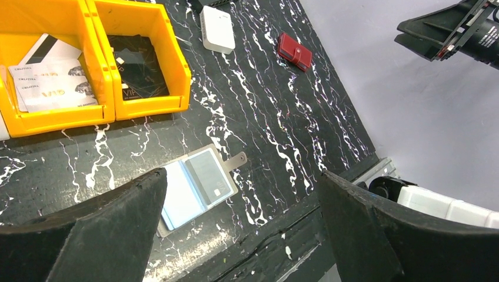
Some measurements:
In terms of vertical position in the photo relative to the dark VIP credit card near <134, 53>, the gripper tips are further down.
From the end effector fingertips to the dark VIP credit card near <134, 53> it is 400 mm.
